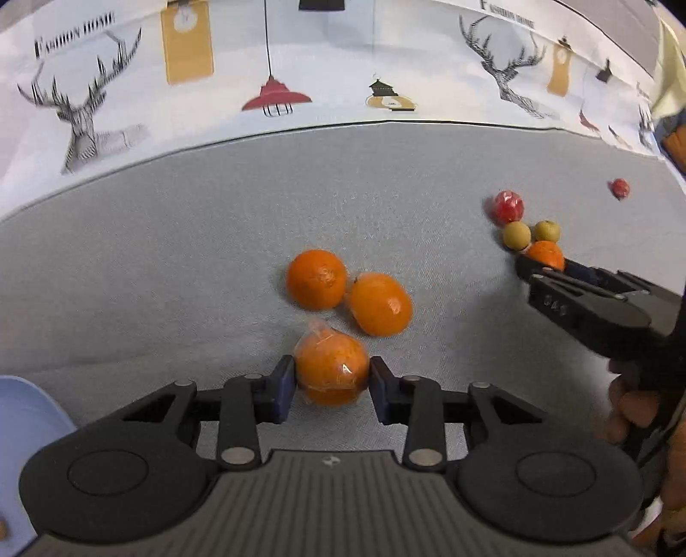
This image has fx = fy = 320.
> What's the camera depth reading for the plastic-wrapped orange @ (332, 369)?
12.9 cm
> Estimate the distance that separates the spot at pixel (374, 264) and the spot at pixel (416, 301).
4.0 cm
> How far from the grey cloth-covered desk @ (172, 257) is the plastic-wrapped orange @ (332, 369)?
15.5 cm
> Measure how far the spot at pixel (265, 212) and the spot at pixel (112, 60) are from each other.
31.1 cm
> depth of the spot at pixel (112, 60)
24.3 cm
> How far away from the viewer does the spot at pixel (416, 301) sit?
21.1 cm
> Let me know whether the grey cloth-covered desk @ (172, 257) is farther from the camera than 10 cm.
yes
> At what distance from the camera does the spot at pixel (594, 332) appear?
12.0 cm
